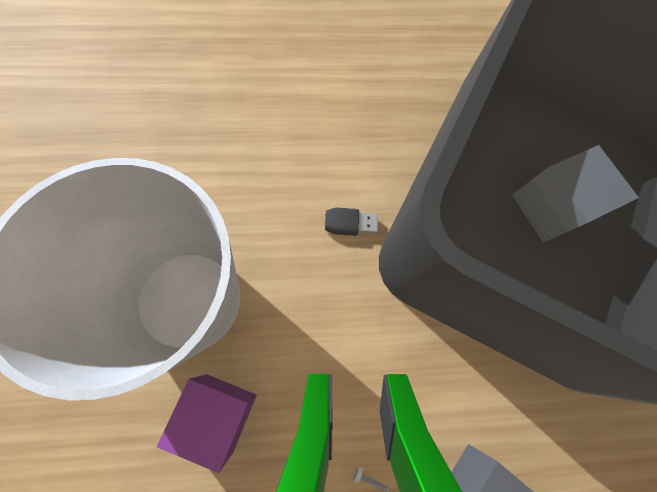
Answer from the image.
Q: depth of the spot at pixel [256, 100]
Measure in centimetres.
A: 24.2 centimetres
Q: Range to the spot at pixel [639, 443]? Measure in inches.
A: 7.5 inches
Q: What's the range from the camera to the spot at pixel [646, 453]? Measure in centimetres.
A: 19.0 centimetres
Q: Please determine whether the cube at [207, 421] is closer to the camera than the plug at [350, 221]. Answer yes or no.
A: Yes
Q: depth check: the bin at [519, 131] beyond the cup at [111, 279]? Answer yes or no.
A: Yes
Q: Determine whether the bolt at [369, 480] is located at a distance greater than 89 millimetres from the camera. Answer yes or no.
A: Yes
